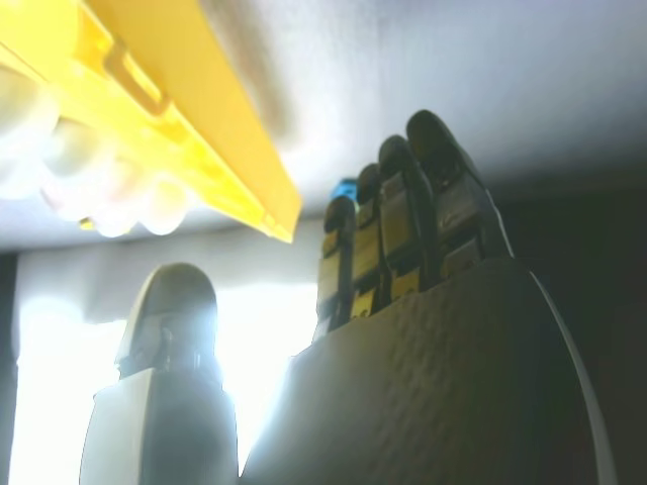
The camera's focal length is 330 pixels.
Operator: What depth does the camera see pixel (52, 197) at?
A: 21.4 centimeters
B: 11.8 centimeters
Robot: A
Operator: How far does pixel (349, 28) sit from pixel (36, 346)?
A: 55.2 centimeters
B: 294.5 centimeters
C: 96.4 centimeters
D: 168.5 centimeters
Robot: A
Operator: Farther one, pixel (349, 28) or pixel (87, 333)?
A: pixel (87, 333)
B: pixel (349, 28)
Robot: A
